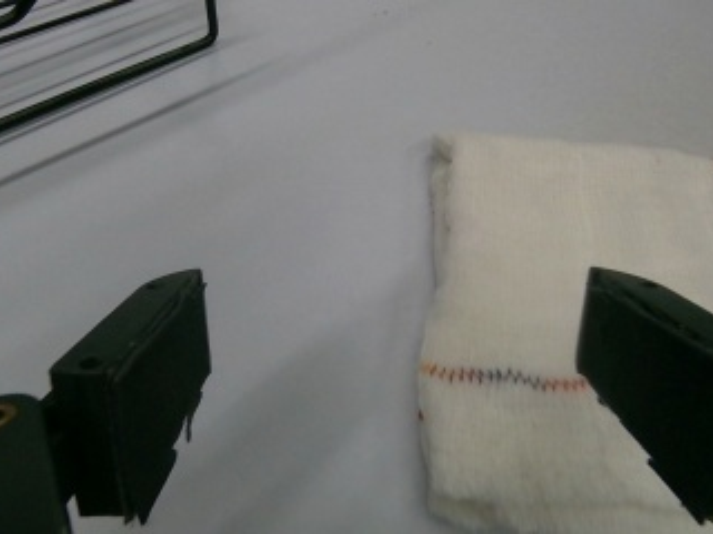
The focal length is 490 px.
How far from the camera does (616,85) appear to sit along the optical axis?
233 millimetres

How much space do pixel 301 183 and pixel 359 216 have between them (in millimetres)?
26

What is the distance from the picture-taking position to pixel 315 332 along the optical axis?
0.151 m

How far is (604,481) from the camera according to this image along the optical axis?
11.9 cm

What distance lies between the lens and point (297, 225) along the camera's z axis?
17.2 cm

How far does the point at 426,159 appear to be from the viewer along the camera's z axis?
19.5cm

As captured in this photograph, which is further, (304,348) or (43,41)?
(43,41)

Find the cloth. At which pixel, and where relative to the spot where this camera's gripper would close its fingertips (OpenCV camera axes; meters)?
[518, 294], offset (0.042, 0.001, 0.031)

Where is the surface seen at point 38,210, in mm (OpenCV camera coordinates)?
(-110, -20, 164)

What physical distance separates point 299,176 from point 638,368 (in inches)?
5.28

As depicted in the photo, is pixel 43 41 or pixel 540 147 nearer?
pixel 540 147

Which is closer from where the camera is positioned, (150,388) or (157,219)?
(150,388)

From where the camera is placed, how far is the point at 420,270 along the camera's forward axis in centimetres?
16.7

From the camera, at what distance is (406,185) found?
0.613 ft

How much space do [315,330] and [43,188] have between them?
0.112 m

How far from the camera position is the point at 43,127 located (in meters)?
0.182

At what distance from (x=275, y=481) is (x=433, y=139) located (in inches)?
5.45

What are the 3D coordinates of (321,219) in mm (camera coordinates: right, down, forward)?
(-13, -17, 174)
